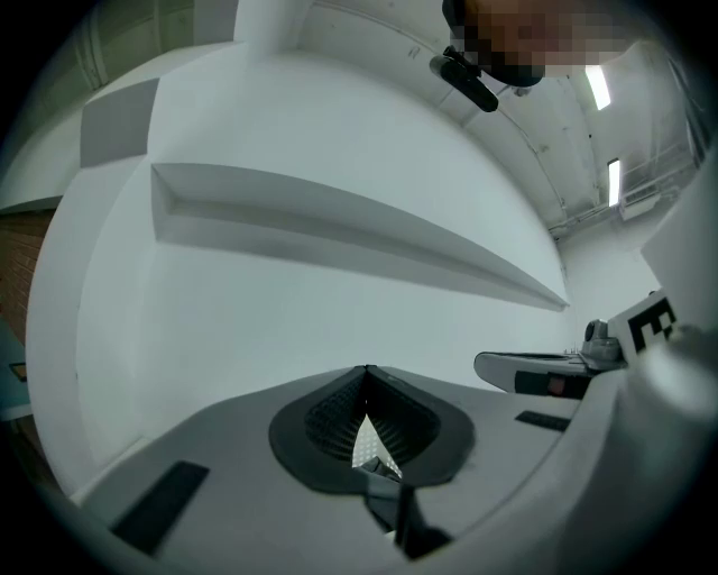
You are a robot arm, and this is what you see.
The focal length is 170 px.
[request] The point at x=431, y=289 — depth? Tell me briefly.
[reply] Depth: 616 millimetres.
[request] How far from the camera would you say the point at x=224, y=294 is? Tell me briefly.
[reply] Looks like 360 millimetres.
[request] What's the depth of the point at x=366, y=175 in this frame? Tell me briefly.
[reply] Looks like 410 millimetres.
